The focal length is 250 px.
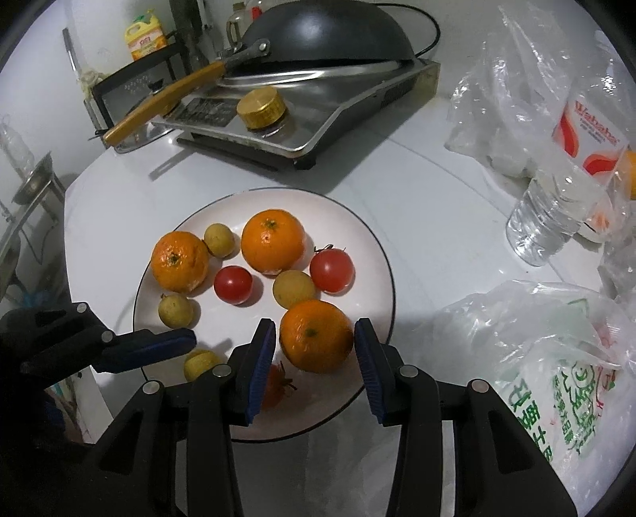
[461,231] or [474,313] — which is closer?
[474,313]

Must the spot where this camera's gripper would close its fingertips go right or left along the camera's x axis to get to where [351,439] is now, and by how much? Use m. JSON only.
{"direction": "right", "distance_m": 0.020}

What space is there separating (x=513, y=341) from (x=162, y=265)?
0.26 metres

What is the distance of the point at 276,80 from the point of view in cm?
22.1

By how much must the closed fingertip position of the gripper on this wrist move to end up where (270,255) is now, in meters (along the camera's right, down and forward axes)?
(-0.028, -0.039, 0.018)

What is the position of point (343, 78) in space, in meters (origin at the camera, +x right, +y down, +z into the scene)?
(0.032, -0.200, 0.215)

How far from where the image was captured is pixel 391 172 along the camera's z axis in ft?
0.78

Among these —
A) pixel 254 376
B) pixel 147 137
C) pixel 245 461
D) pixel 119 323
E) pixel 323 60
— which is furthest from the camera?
pixel 147 137

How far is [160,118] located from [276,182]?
234mm

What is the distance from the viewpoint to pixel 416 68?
25.8cm

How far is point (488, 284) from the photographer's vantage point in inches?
6.31

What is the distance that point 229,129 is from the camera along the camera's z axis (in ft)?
0.65

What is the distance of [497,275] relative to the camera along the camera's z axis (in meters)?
0.16

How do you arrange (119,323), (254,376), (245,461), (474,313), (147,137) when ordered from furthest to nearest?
1. (147,137)
2. (119,323)
3. (474,313)
4. (245,461)
5. (254,376)

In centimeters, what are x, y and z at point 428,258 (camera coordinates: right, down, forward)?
(9.0, -0.1, 17.9)

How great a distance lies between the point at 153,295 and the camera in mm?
153

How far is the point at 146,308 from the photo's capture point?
14.5cm

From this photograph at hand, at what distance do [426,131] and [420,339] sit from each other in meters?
0.29

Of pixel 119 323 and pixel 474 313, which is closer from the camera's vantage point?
pixel 474 313

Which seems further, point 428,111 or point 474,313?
point 428,111

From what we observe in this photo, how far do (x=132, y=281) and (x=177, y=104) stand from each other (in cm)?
25.8

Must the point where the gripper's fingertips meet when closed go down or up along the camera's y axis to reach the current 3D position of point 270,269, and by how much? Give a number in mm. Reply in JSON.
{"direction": "up", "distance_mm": 31}

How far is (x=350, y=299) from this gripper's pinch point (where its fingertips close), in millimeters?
36

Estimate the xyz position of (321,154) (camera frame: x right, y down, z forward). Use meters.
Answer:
(0.008, -0.120, 0.262)

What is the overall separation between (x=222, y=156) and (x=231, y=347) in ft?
0.82

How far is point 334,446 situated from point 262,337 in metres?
0.08

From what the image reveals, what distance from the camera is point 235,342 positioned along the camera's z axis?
0.490ft
